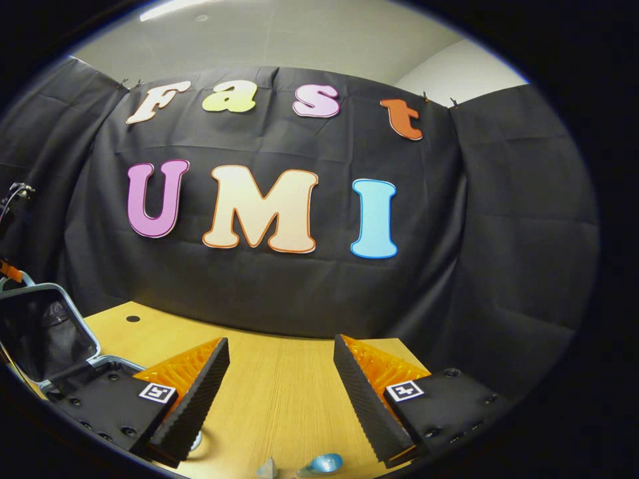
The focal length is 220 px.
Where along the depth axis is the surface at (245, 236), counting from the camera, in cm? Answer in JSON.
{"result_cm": 63.5}

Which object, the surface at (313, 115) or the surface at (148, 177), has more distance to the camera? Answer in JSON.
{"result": "surface at (313, 115)"}

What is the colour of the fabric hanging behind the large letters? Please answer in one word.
Black

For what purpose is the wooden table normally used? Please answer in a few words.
Supporting objects or work

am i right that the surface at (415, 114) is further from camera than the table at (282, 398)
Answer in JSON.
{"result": true}

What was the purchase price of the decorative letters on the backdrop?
The price of the letters cannot be determined from the photo.

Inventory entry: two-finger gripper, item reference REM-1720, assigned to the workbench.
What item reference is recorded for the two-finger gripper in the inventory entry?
The item reference recorded for the two-finger gripper is REM-1720.

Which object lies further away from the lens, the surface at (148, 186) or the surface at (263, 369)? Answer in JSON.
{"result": "surface at (148, 186)"}

